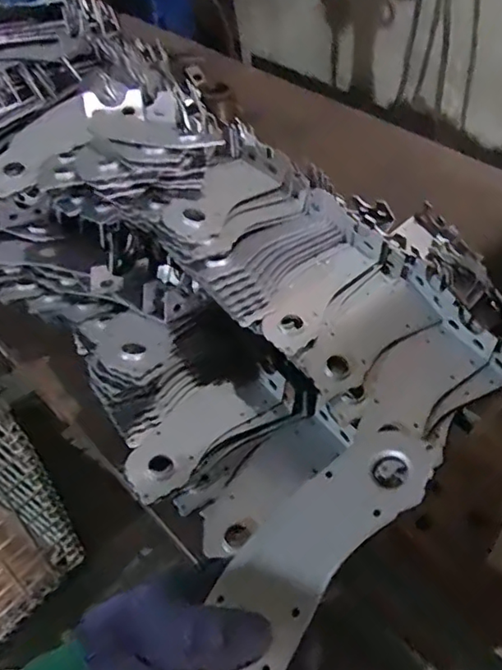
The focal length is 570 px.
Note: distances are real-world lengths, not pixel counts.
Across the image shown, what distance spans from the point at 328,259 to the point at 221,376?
6.61 inches

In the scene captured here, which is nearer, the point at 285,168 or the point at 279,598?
the point at 279,598

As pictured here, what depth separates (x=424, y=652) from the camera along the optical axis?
1.418 feet

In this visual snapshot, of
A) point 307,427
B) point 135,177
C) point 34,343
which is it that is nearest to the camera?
point 135,177

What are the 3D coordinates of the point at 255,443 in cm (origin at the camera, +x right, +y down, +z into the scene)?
(0.7, 10.7, 59.4)

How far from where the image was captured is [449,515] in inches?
17.35

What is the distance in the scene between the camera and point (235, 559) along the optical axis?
36.5cm

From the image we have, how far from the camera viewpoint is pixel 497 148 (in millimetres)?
1312

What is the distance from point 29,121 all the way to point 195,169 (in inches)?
11.35

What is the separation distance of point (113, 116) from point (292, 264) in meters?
0.256

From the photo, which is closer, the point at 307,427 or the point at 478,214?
the point at 307,427

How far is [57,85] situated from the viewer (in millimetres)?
745

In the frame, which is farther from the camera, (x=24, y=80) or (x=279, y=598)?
(x=24, y=80)

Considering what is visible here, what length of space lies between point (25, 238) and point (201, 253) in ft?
0.901

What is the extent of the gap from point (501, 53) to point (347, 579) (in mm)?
1229

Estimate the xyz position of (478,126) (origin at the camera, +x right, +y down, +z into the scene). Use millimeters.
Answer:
(557, -511, 1308)

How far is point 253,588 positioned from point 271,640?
3.2 centimetres

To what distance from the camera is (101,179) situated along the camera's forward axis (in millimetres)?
530

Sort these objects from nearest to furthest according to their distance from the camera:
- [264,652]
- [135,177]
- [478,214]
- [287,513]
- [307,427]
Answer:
1. [264,652]
2. [287,513]
3. [135,177]
4. [307,427]
5. [478,214]

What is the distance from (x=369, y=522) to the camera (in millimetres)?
349

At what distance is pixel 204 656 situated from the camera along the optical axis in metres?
0.314

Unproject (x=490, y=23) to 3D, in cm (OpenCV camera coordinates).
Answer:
(54.4, -71.0, 119.3)

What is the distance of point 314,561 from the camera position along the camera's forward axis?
1.138 feet
